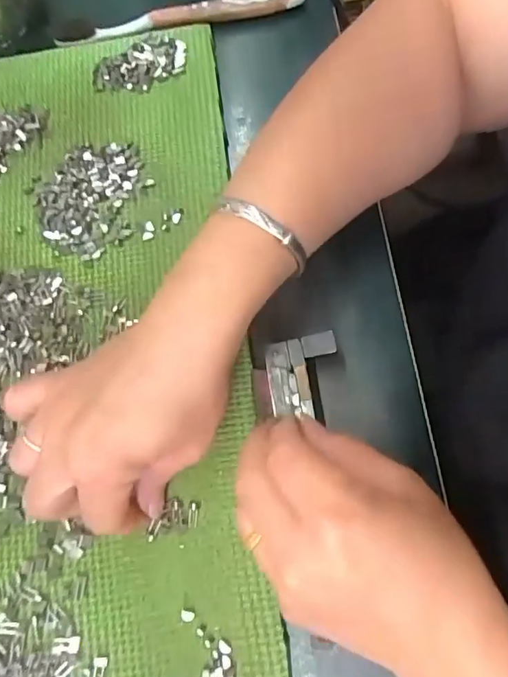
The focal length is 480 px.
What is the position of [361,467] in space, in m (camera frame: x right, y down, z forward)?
(0.047, 0.056, 0.202)

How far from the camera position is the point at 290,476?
0.183 m

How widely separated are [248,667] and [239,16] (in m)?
0.417

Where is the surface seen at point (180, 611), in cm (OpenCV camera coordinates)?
(-3.6, 13.9, 24.9)

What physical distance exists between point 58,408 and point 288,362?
0.111m

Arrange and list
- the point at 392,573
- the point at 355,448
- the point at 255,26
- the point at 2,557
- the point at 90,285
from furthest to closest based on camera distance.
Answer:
the point at 255,26
the point at 90,285
the point at 2,557
the point at 355,448
the point at 392,573

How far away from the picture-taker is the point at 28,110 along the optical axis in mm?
356

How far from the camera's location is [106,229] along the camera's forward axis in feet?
1.043

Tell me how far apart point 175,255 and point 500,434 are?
212 millimetres

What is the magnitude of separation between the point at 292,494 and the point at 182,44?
0.325 metres

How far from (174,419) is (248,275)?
2.84 inches

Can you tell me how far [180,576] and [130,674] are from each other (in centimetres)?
5.0

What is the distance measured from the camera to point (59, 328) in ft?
0.997

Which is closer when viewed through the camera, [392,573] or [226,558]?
[392,573]

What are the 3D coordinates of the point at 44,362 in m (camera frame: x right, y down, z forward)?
(-0.121, 0.014, 0.298)

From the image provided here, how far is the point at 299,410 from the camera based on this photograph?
24.3 cm

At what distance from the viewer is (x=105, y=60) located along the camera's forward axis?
35.6cm

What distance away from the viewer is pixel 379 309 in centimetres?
27.8

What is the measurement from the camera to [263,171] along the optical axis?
8.83 inches

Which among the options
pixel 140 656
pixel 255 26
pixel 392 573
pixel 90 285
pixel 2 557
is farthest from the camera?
pixel 255 26

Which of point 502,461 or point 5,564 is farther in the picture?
point 5,564

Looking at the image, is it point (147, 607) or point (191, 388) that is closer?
point (191, 388)

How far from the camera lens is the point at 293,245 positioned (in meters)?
0.227
